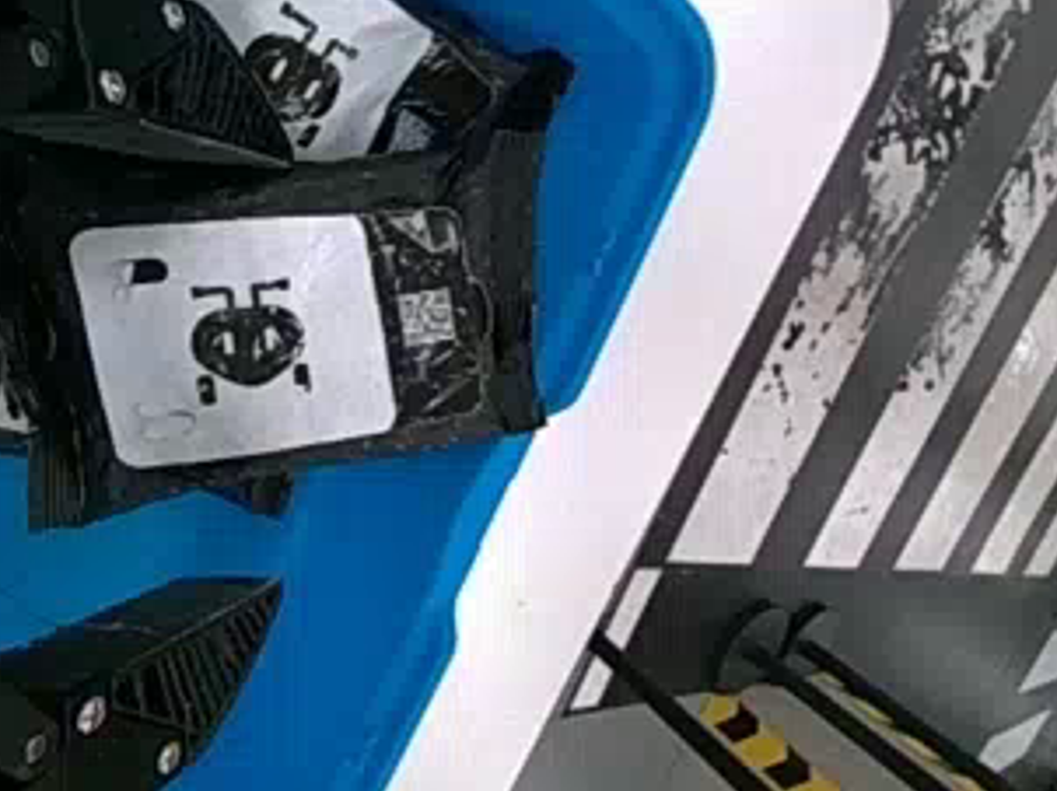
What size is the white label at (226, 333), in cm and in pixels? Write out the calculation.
Real size: about 6.4 cm
Endpoints: (91, 356), (378, 308)
Size in the image = sqrt((378 - 91)^2 + (356 - 308)^2) = 291 px
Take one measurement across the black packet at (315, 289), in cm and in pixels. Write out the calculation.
Real size: about 12.7 cm
Endpoints: (20, 341), (534, 252)
Size in the image = sqrt((534 - 20)^2 + (341 - 252)^2) = 522 px
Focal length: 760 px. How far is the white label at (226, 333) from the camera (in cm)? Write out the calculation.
Distance = focal length * real size / size in the image = 760 * 6.4 / 291 = 16.7 cm
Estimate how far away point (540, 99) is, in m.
0.21
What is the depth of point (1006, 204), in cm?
224.2
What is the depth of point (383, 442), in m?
0.20
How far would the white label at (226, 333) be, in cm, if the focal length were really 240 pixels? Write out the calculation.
Distance = focal length * real size / size in the image = 240 * 6.4 / 291 = 5.3 cm
